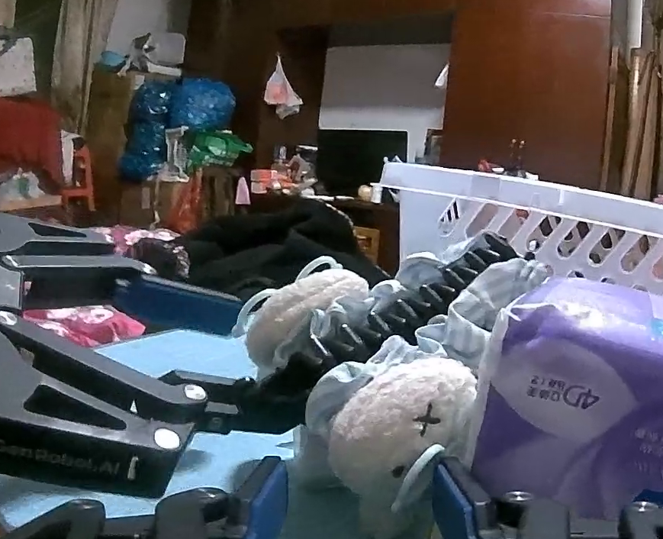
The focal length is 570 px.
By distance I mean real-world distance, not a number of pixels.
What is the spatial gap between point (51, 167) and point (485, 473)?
3277 millimetres

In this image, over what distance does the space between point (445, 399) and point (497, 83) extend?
2565mm

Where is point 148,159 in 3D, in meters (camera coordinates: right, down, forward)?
(-1.062, -0.656, 3.178)

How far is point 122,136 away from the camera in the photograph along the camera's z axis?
3311mm

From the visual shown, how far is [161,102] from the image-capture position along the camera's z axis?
3166 mm

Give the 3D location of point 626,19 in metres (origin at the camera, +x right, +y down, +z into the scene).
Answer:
(1.424, -1.291, 2.382)

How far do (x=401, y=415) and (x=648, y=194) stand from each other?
2.715 meters

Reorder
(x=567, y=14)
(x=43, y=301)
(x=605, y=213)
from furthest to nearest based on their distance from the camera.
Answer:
(x=567, y=14) > (x=605, y=213) > (x=43, y=301)

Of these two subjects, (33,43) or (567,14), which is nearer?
(567,14)

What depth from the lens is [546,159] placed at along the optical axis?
2.347 meters

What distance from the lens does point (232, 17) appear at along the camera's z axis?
129.22 inches

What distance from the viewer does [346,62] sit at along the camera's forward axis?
3.404 metres

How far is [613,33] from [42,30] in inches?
125.97

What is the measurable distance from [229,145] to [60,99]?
1.225 meters

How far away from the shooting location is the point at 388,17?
2.731 m

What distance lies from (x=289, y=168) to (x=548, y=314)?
3.188 metres

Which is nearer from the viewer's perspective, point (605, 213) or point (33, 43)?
point (605, 213)

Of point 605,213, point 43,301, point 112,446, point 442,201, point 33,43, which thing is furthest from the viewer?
point 33,43

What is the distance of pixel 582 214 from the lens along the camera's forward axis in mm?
257

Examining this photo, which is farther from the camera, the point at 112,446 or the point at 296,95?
the point at 296,95

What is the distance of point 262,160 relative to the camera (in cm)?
328.0

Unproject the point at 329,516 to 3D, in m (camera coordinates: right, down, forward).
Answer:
(-0.001, 0.094, 0.204)

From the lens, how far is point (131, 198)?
10.730 ft
